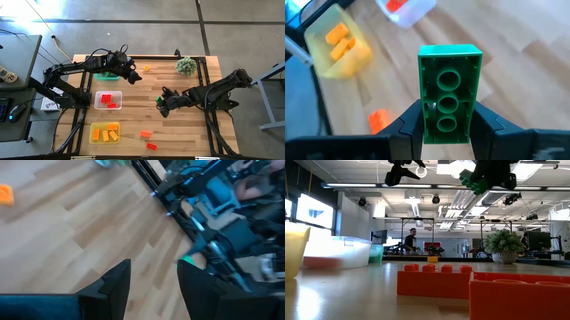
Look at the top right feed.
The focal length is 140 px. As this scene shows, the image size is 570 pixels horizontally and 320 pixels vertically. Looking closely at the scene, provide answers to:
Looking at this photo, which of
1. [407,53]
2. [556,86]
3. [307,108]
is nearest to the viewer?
[556,86]

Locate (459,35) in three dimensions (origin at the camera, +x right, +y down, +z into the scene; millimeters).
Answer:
(66, -100, 318)

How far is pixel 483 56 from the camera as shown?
0.943 feet

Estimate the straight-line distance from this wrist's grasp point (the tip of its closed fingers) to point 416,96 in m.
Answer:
0.206

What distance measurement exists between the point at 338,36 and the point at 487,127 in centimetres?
49.2

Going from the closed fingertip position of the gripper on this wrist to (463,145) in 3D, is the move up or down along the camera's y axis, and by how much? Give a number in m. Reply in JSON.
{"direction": "down", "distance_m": 0.096}

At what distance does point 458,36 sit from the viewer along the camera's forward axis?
0.318 metres

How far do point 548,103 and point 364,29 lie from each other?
0.472 m

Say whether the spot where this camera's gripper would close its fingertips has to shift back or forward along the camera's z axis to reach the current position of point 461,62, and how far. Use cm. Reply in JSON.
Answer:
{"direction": "back", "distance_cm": 2.9}

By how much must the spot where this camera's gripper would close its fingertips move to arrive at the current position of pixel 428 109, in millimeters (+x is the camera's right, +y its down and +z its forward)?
(-11, 0, -16)

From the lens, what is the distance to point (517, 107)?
0.803ft

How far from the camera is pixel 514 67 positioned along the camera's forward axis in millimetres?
264

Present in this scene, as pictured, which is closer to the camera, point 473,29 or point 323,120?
point 473,29

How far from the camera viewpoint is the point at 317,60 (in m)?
0.360

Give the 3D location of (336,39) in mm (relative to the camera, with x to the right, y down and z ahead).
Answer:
(-280, -124, 427)

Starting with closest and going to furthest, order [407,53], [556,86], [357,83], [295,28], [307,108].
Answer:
[556,86] < [407,53] < [357,83] < [307,108] < [295,28]

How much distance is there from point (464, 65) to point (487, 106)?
206 mm

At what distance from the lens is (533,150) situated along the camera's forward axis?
4.0cm

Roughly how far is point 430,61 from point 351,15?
503mm

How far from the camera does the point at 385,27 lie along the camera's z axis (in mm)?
399

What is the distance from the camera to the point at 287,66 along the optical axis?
1.644 feet

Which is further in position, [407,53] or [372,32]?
[372,32]

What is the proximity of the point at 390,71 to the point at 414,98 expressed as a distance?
0.097 metres

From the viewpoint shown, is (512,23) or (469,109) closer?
(469,109)

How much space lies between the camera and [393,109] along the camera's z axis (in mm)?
320

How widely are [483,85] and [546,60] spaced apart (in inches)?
4.52

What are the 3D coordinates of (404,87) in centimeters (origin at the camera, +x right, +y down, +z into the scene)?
(-5.8, 1.5, 32.7)
